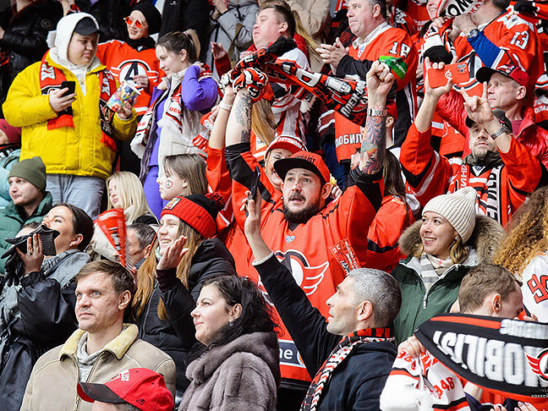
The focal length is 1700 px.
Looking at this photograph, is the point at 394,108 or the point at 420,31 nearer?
the point at 394,108

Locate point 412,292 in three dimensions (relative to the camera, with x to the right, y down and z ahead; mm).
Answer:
(702, 440, 8644)

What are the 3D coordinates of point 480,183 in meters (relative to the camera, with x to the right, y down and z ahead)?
(1.30, -0.14, 10.66)

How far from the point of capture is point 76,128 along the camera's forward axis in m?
14.8

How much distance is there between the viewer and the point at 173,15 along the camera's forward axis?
17320mm

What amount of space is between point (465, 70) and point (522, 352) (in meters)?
8.70

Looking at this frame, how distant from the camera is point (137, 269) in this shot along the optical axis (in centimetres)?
1075

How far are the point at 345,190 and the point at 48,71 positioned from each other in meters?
6.80

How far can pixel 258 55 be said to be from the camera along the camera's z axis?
10.6 m

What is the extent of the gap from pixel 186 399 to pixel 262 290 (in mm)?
1219

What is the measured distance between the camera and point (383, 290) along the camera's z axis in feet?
24.2

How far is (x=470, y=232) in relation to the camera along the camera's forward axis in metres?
8.88

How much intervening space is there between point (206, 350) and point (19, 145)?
26.8 ft

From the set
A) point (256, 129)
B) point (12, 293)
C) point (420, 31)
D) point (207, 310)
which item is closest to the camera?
point (207, 310)

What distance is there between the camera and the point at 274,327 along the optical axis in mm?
8563

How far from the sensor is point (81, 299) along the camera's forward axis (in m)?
8.55

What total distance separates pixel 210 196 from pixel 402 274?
2497mm

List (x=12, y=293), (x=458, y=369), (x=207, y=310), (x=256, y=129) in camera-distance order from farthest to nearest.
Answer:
(x=256, y=129) > (x=12, y=293) > (x=207, y=310) > (x=458, y=369)

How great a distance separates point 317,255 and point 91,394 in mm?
2066

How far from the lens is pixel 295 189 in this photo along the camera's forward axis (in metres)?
9.50

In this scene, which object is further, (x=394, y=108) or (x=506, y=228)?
(x=394, y=108)

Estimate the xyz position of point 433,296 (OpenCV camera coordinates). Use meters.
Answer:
(0.79, 0.45, 8.44)

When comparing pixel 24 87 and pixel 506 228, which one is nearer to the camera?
pixel 506 228
